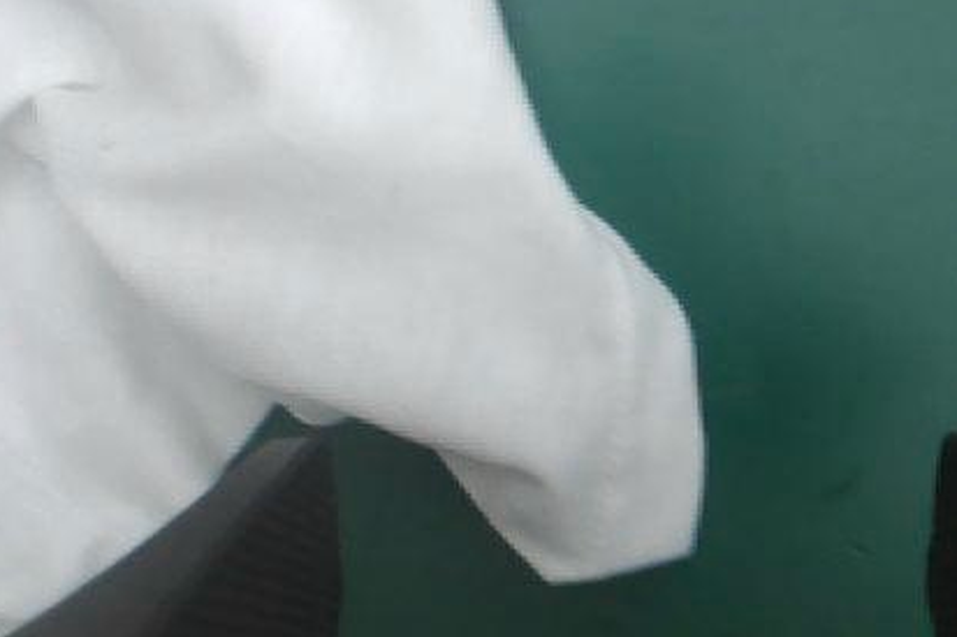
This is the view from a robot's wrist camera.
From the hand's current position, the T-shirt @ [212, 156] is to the left.
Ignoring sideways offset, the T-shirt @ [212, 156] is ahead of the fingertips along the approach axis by 6.1 centimetres.
